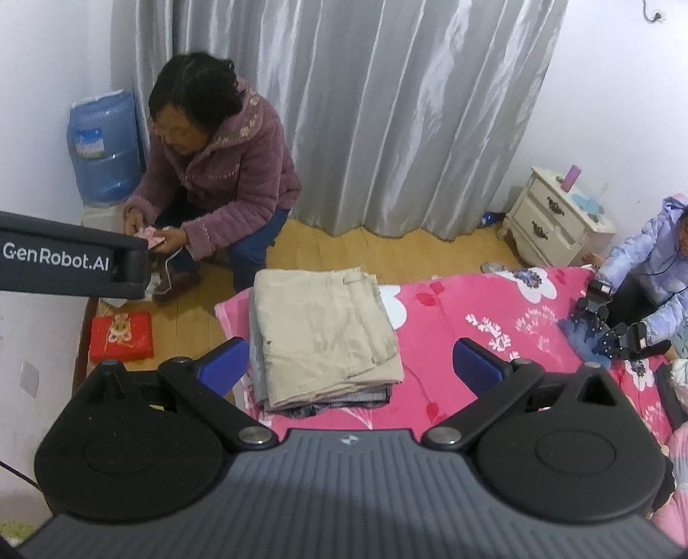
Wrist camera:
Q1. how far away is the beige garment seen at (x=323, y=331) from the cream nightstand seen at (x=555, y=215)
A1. 154.7 cm

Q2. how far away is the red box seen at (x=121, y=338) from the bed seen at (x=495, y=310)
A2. 119.4 cm

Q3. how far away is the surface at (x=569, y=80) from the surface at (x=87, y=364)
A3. 261.2 cm

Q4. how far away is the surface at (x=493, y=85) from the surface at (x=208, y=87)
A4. 124.4 cm

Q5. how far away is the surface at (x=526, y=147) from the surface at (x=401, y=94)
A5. 91.8 cm

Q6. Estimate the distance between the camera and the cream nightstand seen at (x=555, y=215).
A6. 147.8 cm

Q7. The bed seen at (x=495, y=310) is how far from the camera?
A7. 79.4 cm

